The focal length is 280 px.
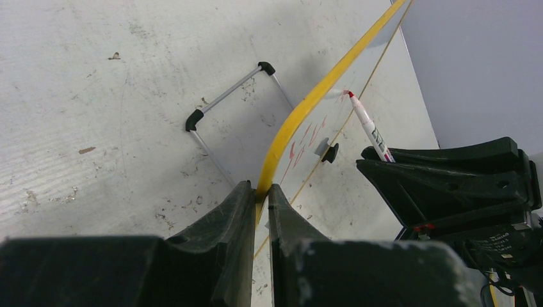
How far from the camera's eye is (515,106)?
64.0cm

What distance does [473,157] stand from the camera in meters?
0.24

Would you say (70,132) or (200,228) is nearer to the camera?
(200,228)

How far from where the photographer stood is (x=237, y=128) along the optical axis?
33.6 centimetres

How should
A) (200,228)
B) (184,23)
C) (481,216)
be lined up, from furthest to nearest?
(184,23) > (481,216) > (200,228)

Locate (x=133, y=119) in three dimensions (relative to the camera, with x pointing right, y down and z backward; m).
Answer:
(-0.130, -0.035, -0.262)

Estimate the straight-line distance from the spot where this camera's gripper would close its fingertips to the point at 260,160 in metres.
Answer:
0.20

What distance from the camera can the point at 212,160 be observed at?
1.012 ft

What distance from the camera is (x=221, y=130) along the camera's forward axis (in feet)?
1.06

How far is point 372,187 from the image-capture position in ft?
1.65

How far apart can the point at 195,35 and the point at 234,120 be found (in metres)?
0.11

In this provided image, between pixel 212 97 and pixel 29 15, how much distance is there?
0.553 ft

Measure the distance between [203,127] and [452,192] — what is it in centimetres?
24.6

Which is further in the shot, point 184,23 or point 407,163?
point 184,23

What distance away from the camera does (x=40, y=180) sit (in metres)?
0.21

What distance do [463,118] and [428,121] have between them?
0.11m

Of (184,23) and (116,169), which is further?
(184,23)

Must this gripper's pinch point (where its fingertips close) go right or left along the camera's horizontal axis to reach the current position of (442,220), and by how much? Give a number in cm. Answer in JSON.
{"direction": "right", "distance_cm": 15.7}

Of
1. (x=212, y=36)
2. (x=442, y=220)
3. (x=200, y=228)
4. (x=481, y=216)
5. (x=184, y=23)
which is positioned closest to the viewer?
(x=200, y=228)

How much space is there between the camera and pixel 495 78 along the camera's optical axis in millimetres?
644

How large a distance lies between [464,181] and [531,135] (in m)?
0.62

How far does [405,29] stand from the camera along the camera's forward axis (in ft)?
2.41

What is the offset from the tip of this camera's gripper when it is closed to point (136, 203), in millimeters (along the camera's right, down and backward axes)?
(-118, 26, -104)

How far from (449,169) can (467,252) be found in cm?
10.1

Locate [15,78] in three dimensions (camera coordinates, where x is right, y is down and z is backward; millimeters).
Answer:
(-198, -61, -212)

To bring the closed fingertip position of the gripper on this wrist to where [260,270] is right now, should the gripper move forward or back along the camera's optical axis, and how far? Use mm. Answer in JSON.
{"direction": "back", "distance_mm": 103}

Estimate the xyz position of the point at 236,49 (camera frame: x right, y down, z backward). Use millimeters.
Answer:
(-43, -137, -351)
